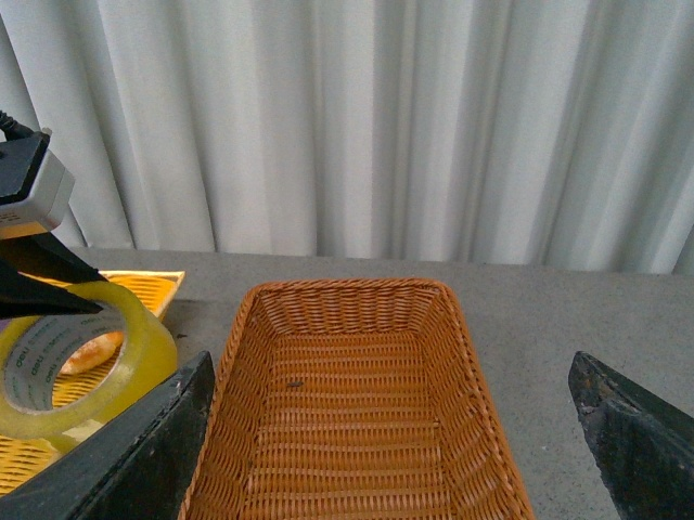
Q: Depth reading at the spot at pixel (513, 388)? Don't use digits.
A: Forty-six centimetres
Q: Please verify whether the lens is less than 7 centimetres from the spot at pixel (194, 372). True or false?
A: False
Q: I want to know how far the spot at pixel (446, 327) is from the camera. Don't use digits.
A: Forty-seven centimetres
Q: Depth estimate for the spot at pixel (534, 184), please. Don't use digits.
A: Sixty-three centimetres
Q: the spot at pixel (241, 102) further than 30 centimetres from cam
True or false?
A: True
